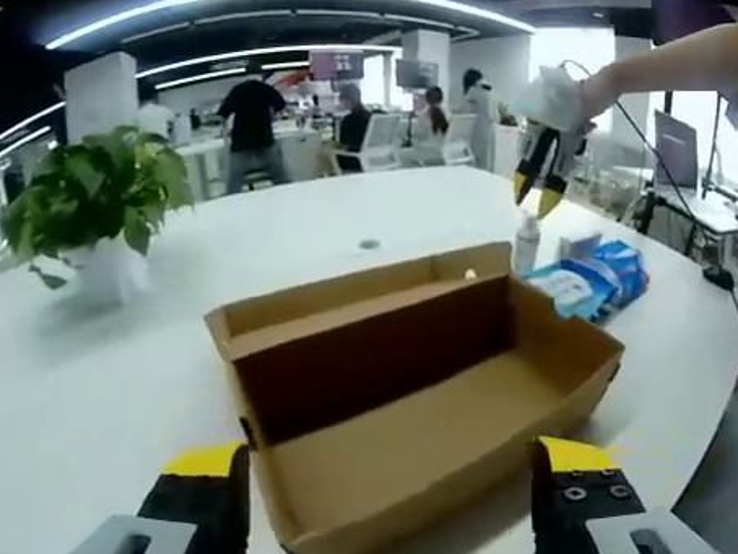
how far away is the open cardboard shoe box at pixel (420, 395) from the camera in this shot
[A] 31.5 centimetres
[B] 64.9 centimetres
[A] 31.5 centimetres
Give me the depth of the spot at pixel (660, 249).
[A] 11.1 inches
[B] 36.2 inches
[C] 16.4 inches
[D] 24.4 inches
[D] 24.4 inches
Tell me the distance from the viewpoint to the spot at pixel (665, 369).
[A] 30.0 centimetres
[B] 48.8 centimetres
[A] 30.0 centimetres
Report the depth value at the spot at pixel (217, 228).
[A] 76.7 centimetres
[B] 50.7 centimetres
[A] 76.7 centimetres
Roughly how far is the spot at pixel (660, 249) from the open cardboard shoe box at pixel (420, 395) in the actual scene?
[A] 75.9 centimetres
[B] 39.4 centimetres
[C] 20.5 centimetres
[A] 75.9 centimetres
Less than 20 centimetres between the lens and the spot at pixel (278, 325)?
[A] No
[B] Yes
[A] No
